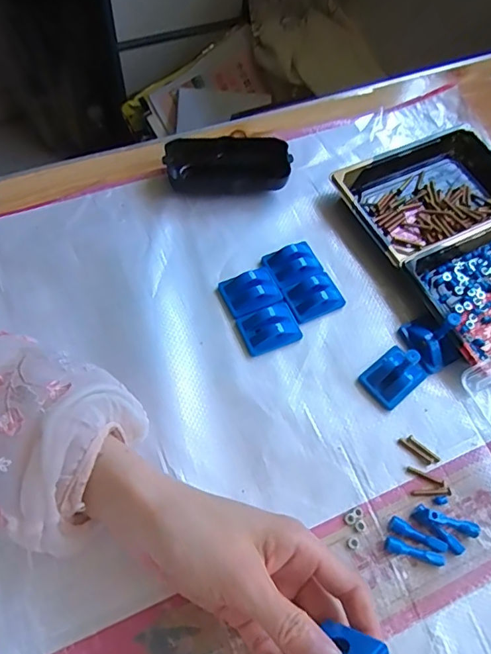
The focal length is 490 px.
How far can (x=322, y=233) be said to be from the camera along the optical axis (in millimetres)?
440

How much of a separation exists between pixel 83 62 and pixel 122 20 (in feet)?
1.61

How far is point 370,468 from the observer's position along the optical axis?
34.6 centimetres

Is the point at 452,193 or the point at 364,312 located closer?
the point at 364,312

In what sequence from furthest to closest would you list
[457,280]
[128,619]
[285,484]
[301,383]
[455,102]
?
[455,102], [457,280], [301,383], [285,484], [128,619]

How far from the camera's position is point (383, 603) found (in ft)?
1.01

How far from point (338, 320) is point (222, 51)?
3.214ft

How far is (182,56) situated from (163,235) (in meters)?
0.94

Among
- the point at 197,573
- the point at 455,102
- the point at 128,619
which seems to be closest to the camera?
the point at 197,573

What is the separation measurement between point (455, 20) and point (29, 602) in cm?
172.0

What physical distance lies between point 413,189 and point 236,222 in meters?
0.18

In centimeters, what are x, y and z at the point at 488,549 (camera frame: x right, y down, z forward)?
(16.0, 14.8, 32.6)

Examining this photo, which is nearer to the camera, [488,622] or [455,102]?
[488,622]

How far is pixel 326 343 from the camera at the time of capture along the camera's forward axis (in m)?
0.39

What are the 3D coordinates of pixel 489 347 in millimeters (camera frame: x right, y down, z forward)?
(196, 16, 398)

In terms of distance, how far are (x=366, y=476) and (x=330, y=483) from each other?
0.03 m

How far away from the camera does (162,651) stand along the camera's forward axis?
28.5 centimetres

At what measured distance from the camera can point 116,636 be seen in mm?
288

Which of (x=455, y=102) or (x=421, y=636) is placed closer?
(x=421, y=636)

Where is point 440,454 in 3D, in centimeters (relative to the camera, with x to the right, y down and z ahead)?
(14.1, 9.2, 35.6)

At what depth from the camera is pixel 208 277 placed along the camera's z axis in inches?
15.96

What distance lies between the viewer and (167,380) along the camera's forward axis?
1.187 ft

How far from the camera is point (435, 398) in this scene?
1.237ft
